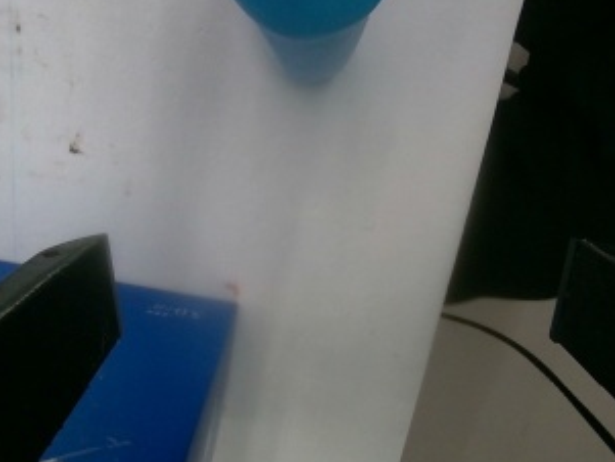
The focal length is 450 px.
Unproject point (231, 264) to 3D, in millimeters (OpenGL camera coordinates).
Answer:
(-51, -23, -297)

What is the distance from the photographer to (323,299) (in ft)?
0.999

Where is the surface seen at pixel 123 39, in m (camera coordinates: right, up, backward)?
(-0.110, 0.114, -0.261)

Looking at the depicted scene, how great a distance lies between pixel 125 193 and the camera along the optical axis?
28.4 centimetres

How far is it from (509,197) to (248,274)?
236mm

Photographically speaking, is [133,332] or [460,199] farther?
[460,199]

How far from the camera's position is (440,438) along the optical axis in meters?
1.087

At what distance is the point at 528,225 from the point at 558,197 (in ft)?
0.109

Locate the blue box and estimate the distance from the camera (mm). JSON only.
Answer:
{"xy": [133, 389], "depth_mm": 200}

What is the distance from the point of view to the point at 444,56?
26.7 centimetres

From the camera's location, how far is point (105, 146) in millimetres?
277

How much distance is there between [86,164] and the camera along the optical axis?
0.916 feet

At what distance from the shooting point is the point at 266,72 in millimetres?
267

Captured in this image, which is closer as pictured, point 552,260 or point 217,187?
point 217,187

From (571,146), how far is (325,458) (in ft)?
1.038

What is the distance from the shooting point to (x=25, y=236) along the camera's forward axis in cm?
29.0

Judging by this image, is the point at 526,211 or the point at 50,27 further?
the point at 526,211

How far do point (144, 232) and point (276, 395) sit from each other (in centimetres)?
15.1
